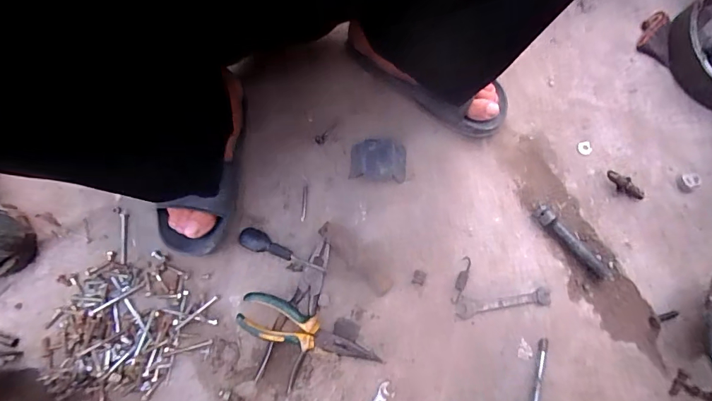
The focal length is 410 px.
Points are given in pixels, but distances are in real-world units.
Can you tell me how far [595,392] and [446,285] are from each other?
0.755 ft

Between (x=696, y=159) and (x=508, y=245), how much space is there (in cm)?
30.6

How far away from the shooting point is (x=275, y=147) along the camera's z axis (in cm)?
62.4

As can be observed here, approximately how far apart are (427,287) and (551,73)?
393 mm

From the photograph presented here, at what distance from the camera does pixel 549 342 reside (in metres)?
0.549

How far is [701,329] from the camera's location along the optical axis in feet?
1.768

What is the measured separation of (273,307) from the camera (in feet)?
1.768

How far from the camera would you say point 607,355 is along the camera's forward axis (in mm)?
544

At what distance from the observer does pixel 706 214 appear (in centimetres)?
57.8

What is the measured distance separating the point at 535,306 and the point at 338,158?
13.73 inches

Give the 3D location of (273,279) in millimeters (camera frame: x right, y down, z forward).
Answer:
(-117, 111, 573)

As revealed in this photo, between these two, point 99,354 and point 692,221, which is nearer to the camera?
point 99,354

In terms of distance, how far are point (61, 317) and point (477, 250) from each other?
1.902ft

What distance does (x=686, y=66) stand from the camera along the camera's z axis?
2.009ft

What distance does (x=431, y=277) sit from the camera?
56.6cm

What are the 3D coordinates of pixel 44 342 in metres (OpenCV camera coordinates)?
(-0.419, 0.191, 0.547)

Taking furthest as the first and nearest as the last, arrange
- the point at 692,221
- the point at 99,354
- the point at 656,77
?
the point at 656,77 → the point at 692,221 → the point at 99,354

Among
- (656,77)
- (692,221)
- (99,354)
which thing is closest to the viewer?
(99,354)

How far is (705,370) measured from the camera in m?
0.532

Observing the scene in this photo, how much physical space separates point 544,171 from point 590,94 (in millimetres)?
148

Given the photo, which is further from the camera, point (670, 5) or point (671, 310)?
point (670, 5)

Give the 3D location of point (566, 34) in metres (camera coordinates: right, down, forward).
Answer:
(0.343, -0.271, 0.665)

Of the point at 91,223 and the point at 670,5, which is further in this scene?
the point at 670,5
